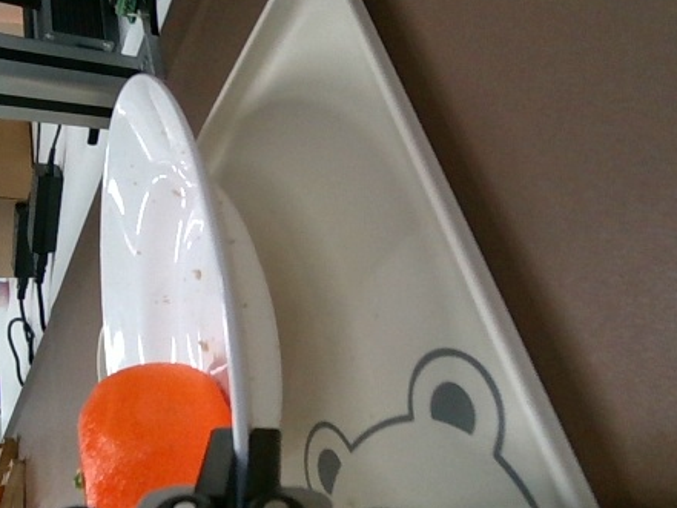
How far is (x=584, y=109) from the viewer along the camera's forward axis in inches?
5.66

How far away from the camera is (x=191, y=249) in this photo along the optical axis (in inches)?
9.00

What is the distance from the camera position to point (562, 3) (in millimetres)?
148

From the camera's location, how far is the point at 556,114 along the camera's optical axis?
15.0cm

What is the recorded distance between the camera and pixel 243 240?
183 millimetres

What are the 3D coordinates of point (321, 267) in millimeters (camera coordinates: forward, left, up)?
(224, 7, -5)

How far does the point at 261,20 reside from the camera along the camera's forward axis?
0.806 feet

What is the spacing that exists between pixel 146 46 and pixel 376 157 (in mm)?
250

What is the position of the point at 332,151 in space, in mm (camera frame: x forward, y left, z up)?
(220, 3, 38)

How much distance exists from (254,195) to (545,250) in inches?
5.86

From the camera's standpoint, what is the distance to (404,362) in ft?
0.611

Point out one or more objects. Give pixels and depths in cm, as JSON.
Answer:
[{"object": "tray", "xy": [409, 277], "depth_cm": 18.6}, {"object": "plate", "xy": [152, 232], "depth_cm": 24.9}, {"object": "orange", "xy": [149, 435], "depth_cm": 18.6}]

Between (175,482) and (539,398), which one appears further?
(175,482)

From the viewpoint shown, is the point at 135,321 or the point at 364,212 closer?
the point at 364,212

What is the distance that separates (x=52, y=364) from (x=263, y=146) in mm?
562

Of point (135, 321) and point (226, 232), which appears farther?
point (135, 321)

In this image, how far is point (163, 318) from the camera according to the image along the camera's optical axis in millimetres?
251

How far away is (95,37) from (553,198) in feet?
1.427
